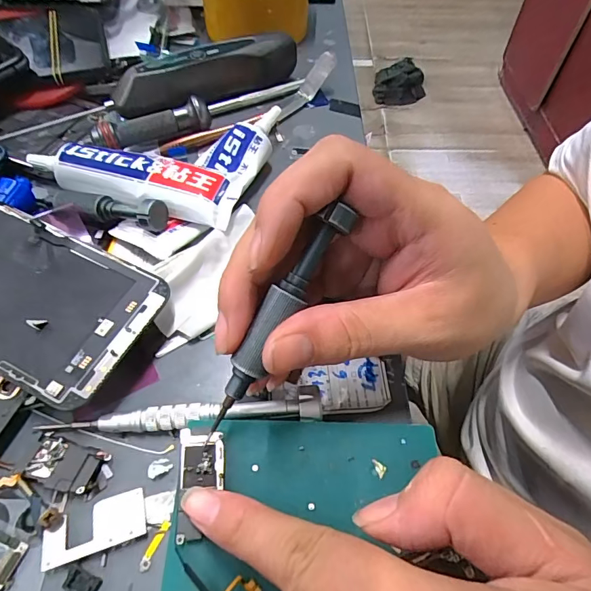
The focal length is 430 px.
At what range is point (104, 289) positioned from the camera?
0.698 feet

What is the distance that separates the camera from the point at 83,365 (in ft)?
0.63

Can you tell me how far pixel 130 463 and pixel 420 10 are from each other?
7.734ft

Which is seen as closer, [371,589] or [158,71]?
[371,589]

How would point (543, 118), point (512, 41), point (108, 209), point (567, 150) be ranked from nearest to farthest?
point (108, 209)
point (567, 150)
point (543, 118)
point (512, 41)

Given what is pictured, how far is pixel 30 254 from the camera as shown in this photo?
22.3cm

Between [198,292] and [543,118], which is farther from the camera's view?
[543,118]

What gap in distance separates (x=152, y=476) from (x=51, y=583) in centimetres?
5.0

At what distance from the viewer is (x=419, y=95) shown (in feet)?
5.38

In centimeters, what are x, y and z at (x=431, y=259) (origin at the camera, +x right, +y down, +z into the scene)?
(5.3, -1.4, 16.7)

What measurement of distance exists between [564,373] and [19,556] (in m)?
0.33

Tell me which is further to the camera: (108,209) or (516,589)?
(108,209)

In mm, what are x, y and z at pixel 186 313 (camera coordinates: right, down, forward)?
(-57, 9, 223)

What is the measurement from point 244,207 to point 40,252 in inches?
4.50

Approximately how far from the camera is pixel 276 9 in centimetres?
37.2

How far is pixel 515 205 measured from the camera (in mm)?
352

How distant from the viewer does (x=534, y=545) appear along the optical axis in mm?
114

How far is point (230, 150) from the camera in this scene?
0.28m

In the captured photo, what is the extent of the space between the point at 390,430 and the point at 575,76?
1.48m

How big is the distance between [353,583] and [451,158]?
1503 mm

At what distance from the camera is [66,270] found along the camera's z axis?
0.22 m

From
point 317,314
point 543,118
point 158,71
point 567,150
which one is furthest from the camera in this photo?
point 543,118

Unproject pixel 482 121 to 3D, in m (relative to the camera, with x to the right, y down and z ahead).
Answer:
(0.682, -0.633, 1.556)
